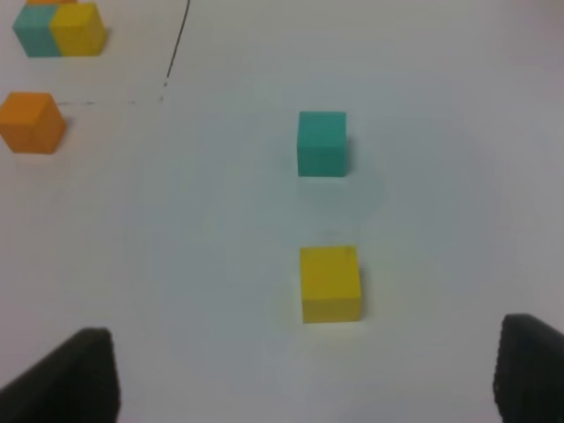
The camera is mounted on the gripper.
The yellow cube seen at x=330, y=282 width? Write numbers in words.
Four centimetres
At what distance from the camera does the yellow cube seen at x=330, y=282 appear? Write numbers in words.
Thirty-six centimetres
Depth reading at the orange cube seen at x=31, y=122? Write numbers in words.
Forty-six centimetres
